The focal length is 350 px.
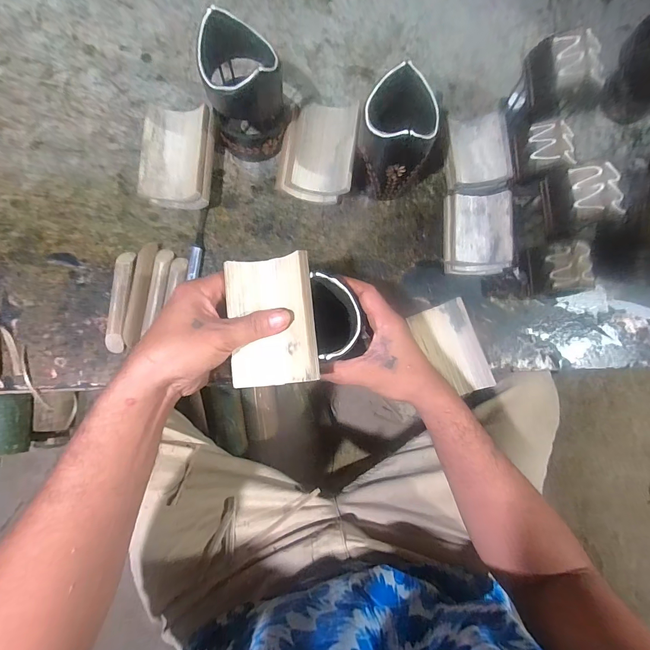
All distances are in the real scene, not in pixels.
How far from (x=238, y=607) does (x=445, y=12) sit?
80.9 centimetres

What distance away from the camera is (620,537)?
0.855m

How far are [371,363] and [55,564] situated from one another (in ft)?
0.898

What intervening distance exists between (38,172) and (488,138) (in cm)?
55.2

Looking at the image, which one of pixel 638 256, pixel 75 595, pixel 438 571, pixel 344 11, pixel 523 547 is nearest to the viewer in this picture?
pixel 75 595

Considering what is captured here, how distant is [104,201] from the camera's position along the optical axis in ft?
1.462

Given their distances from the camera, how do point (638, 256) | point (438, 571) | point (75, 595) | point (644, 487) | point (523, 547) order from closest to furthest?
point (75, 595), point (523, 547), point (438, 571), point (638, 256), point (644, 487)

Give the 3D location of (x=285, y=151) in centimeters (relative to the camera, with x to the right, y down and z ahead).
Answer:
(-4.6, -21.0, 43.5)

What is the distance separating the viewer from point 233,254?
0.447m

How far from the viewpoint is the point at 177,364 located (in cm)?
28.2

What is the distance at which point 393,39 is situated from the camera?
0.488 metres

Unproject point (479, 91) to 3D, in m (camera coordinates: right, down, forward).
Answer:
(0.215, -0.320, 0.480)

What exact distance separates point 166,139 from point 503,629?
1.950ft

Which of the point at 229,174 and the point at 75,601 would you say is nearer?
the point at 75,601

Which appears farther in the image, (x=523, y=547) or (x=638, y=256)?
(x=638, y=256)

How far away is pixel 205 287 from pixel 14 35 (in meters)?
0.471

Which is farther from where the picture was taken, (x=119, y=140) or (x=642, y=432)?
(x=642, y=432)

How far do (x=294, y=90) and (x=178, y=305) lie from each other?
13.88 inches

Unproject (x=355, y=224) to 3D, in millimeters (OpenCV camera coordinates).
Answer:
(41, -128, 452)

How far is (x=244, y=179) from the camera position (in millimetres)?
459

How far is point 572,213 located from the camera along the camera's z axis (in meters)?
0.352

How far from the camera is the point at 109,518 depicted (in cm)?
26.1

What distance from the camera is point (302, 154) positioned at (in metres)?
0.434
